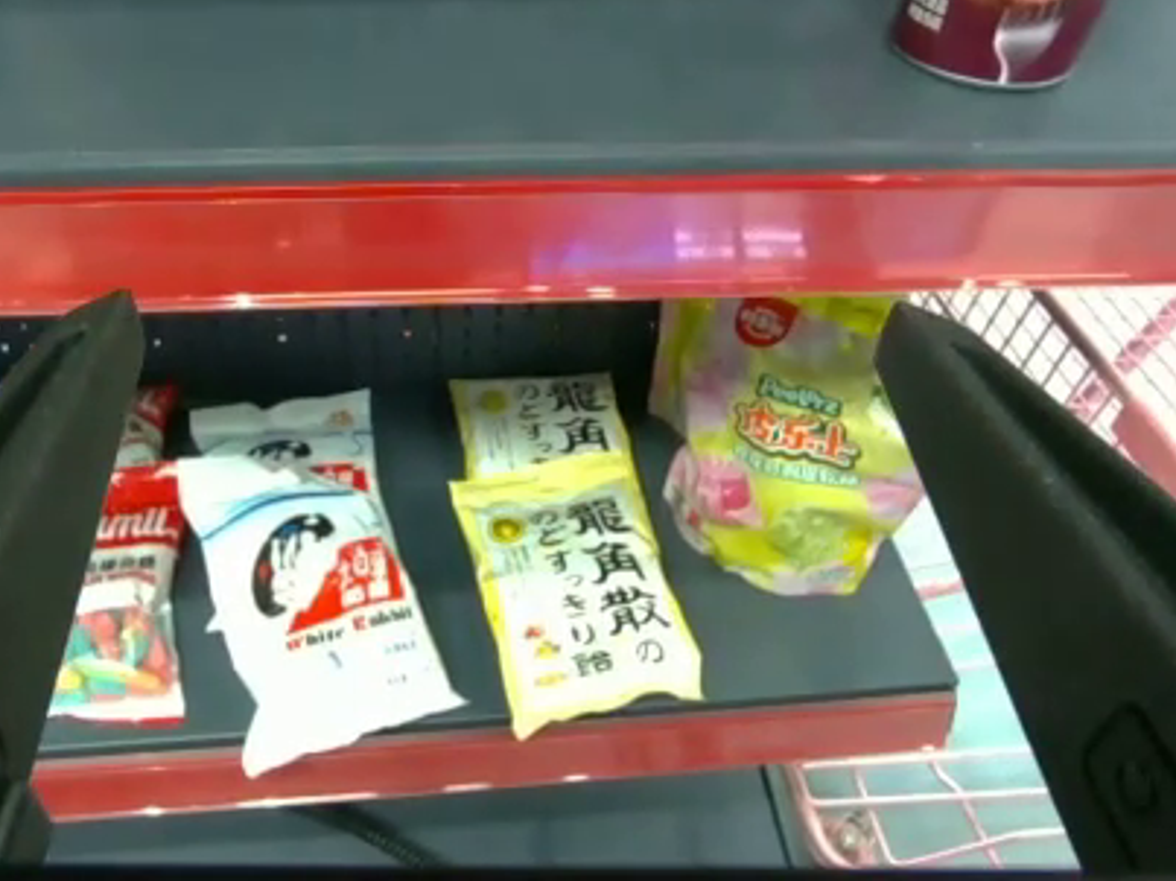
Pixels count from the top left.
* **the snack bag at (593, 634) physical width (m):** 0.119
* **the snack bag at (593, 634) depth value (m):** 0.611
